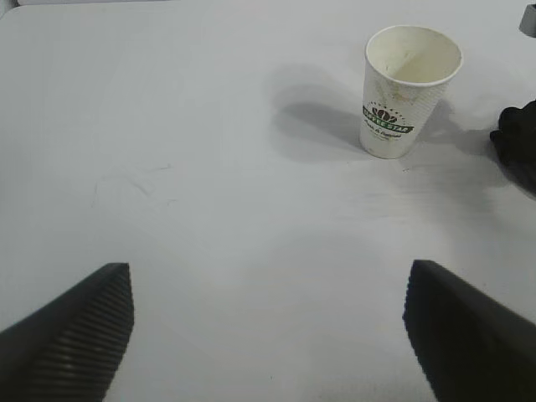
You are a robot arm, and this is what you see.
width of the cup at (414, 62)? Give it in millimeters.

Measured across, the cup at (414, 62) comes to 74 millimetres.

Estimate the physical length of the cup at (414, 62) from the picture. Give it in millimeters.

The true length of the cup at (414, 62), not its pixel size, is 126 millimetres.

